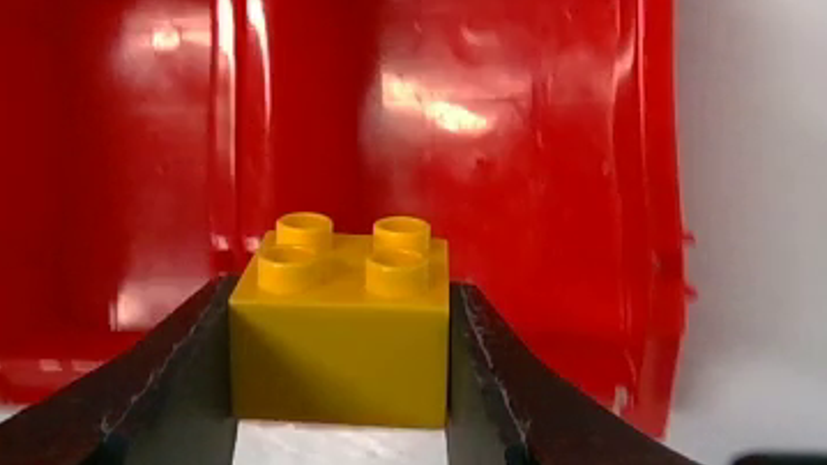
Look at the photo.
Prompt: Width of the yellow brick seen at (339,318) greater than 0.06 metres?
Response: no

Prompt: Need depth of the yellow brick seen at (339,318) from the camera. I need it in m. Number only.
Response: 0.124

